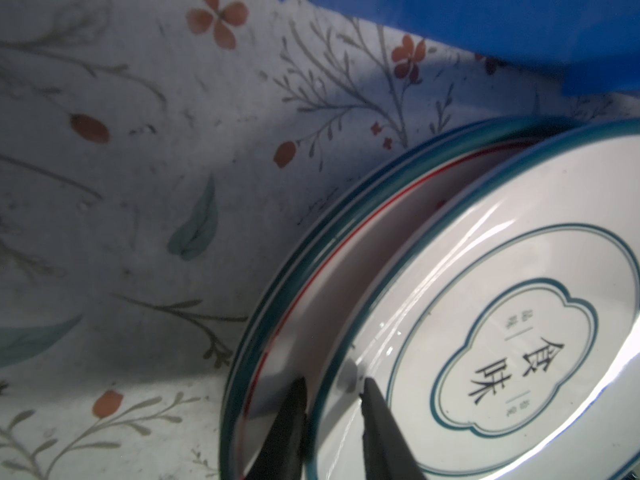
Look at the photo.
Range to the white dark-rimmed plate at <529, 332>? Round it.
12 centimetres

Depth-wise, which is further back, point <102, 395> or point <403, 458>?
point <102, 395>

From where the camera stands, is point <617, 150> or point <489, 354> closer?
point <617, 150>

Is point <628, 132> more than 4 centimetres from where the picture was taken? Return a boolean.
true

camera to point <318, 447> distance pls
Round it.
9 centimetres

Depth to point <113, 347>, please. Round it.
9 centimetres

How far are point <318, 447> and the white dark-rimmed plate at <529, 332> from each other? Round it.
10 centimetres

